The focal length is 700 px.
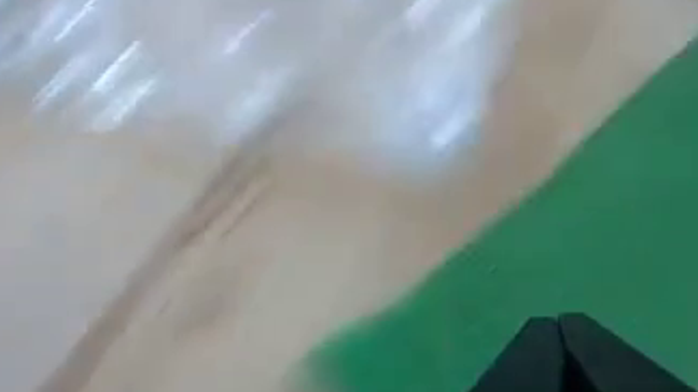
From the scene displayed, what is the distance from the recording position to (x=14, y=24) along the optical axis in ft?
0.72

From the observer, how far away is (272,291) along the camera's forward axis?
20.6 cm

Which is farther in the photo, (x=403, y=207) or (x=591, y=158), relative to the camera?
(x=591, y=158)

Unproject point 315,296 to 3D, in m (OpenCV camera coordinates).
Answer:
(-0.009, 0.029, 0.209)

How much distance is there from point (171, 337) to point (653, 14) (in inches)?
10.03

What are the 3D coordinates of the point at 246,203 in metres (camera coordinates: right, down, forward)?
(-0.029, 0.002, 0.216)

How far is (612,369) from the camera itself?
0.08m

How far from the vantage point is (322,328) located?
0.20m

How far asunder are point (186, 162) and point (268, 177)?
23 mm

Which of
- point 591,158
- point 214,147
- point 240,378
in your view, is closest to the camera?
point 240,378

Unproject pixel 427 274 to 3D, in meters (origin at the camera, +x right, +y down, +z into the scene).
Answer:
(0.025, 0.025, 0.221)

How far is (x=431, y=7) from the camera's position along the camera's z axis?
0.27 meters

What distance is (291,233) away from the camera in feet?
0.71

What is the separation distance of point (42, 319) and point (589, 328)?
0.469ft

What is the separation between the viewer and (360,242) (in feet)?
0.72

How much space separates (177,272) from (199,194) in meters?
0.02

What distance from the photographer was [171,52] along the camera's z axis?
231 mm

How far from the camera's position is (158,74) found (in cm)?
22.6

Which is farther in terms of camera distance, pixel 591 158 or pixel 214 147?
pixel 591 158

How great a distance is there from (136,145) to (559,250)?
13.7 centimetres

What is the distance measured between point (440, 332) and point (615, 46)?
0.530 ft

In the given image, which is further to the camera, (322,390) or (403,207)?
(403,207)

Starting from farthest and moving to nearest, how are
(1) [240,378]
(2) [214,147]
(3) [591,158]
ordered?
(3) [591,158] > (2) [214,147] > (1) [240,378]
